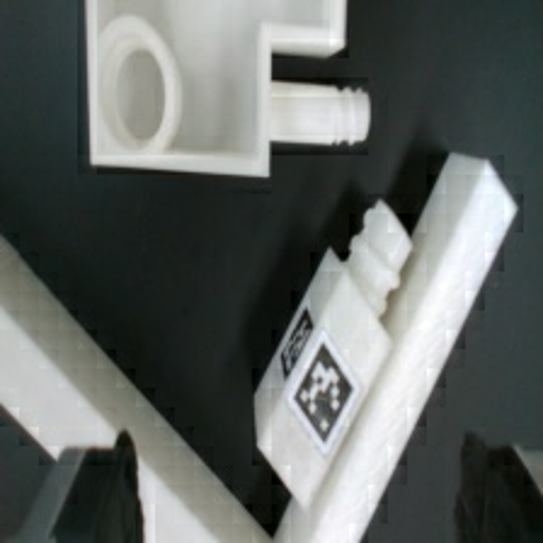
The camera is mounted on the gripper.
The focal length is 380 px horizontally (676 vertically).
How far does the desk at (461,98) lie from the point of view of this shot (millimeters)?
197 mm
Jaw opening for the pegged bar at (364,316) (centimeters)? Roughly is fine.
5 cm
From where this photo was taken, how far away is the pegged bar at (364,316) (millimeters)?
172 mm
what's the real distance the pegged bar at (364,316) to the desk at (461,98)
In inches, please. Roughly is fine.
3 in
